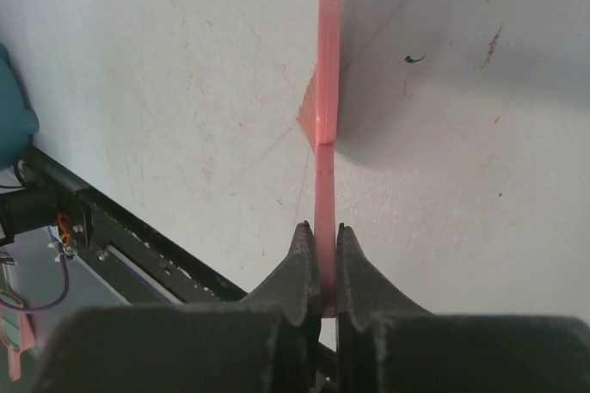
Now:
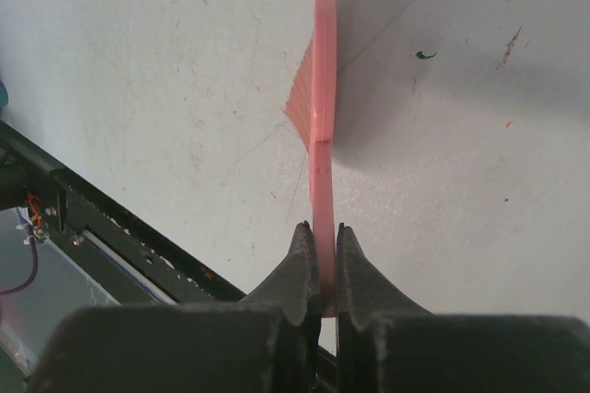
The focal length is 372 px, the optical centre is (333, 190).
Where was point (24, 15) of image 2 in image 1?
[52, 47]
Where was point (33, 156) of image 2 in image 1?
[62, 178]
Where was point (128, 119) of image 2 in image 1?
[145, 138]
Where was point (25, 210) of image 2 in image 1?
[55, 228]
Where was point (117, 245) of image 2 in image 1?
[138, 258]
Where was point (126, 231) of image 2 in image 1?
[146, 245]
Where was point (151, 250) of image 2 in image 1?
[170, 262]
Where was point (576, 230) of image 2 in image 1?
[571, 220]
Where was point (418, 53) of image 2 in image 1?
[406, 58]
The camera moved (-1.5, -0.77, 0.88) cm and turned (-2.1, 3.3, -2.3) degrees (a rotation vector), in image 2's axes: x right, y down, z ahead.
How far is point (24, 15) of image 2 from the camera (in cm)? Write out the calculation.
Same point in image 1: (52, 47)
Lens distortion: small
Without the rotation = (52, 47) rotated by (2.1, -3.3, 2.3) degrees = (19, 11)
Disparity in x = 19 − 24 = -5 px, too small to triangulate
Depth ≈ 43.8 cm
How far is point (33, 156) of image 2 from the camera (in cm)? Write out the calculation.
Same point in image 1: (62, 178)
Lens distortion: small
Without the rotation = (62, 178) rotated by (2.1, -3.3, 2.3) degrees = (28, 152)
Disparity in x = 28 − 33 = -5 px, too small to triangulate
Depth ≈ 52.5 cm
